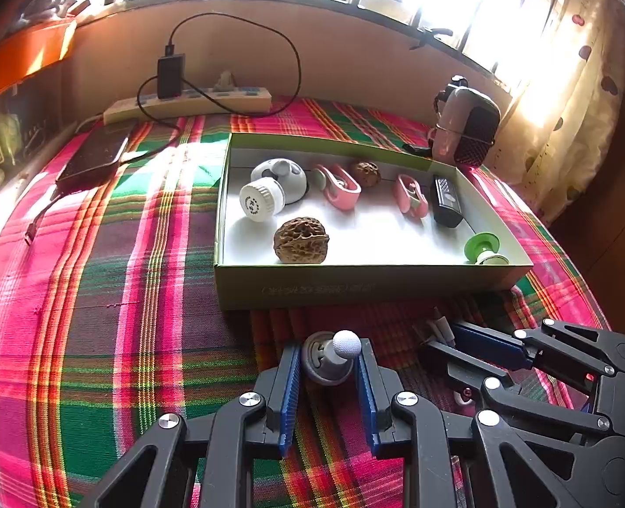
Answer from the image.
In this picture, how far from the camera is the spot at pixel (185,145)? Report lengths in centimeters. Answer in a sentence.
Along the camera's viewing axis, the spot at pixel (185,145) is 25.0cm out.

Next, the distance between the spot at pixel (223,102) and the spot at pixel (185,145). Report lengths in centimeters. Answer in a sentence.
The estimated distance from the spot at pixel (185,145) to the spot at pixel (223,102) is 12.3cm.

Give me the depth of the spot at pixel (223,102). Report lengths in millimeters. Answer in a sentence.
Measured from the camera, the spot at pixel (223,102) is 325mm away.

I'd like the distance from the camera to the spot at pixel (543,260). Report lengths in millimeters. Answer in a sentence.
The estimated depth of the spot at pixel (543,260) from the camera is 258mm.

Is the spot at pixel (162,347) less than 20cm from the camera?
Yes

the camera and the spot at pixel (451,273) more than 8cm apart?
Yes

